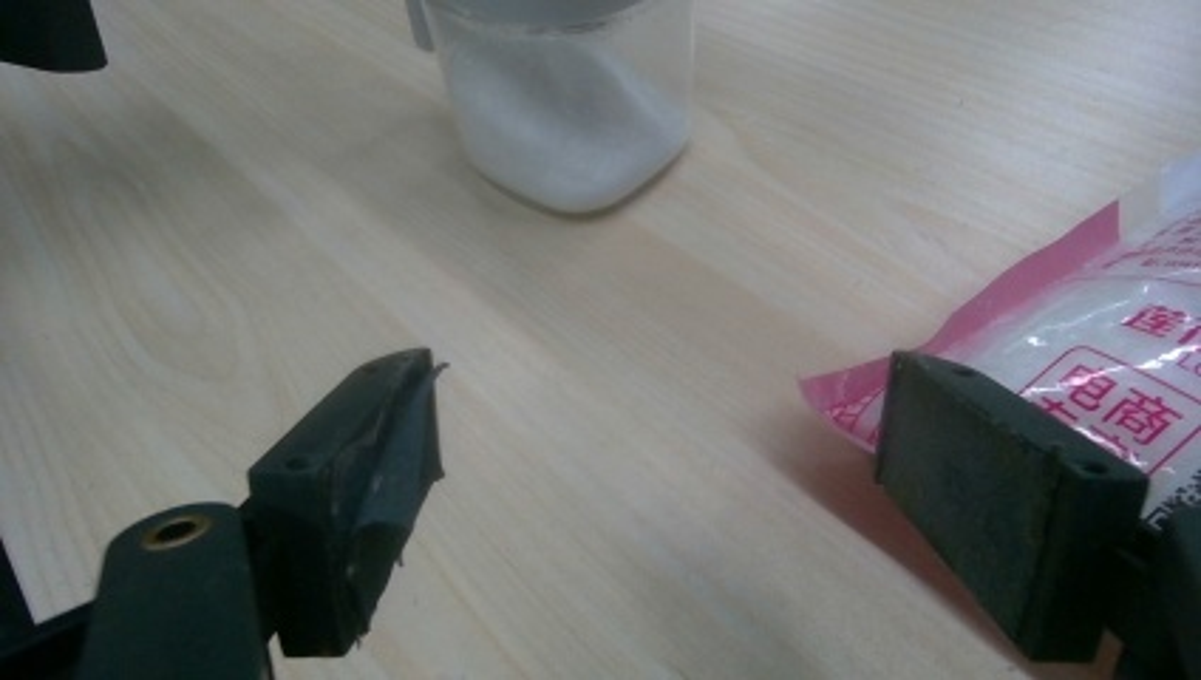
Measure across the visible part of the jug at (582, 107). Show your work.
Real size ≈ 8.0 cm
Endpoints: (454, 107), (689, 107)
Size in pixels = 689 - 454 = 235 px
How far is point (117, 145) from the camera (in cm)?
25.4
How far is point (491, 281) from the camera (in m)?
0.197
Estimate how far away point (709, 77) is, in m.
0.259
